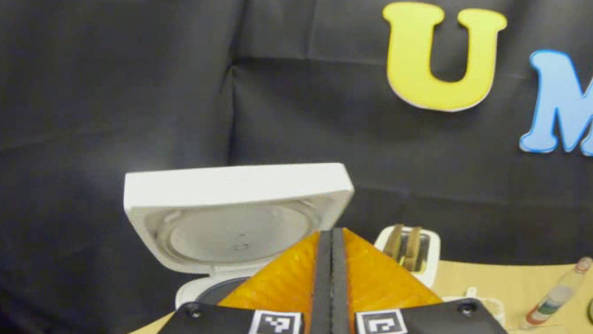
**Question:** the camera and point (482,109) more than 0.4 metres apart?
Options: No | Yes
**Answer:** Yes

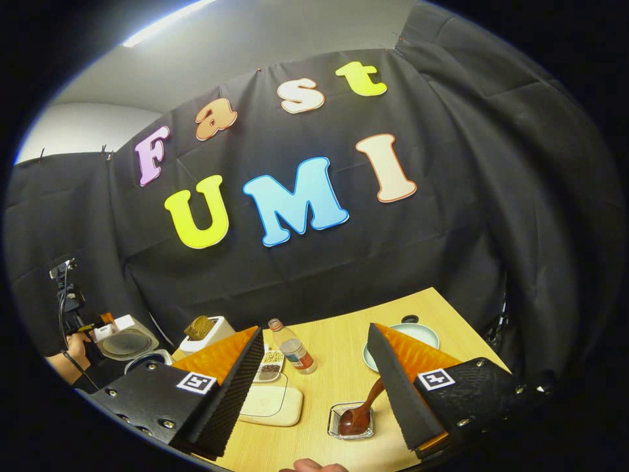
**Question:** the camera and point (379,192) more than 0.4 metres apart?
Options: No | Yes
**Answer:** Yes

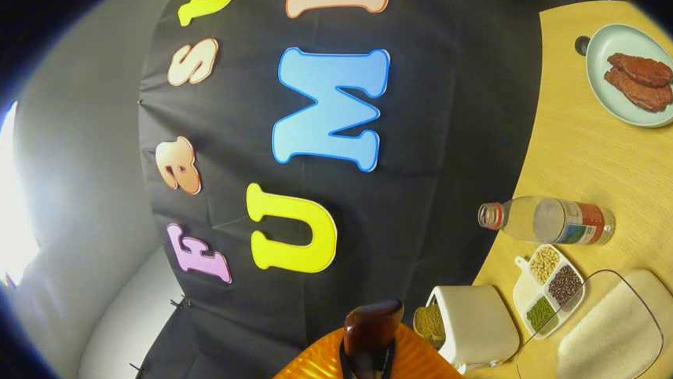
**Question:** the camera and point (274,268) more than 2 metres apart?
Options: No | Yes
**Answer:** No

